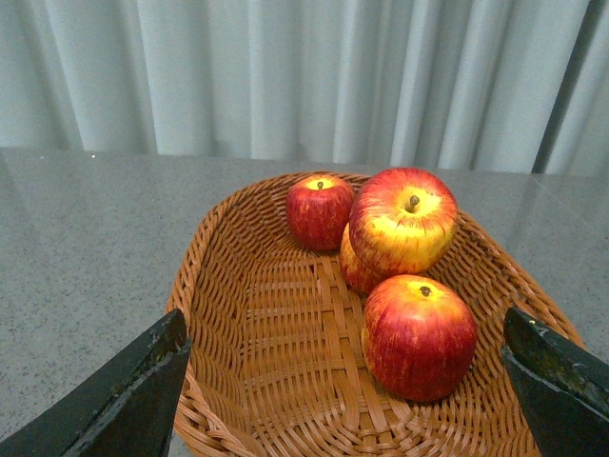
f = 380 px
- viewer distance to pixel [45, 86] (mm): 643
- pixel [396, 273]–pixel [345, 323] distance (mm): 71
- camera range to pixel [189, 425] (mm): 162
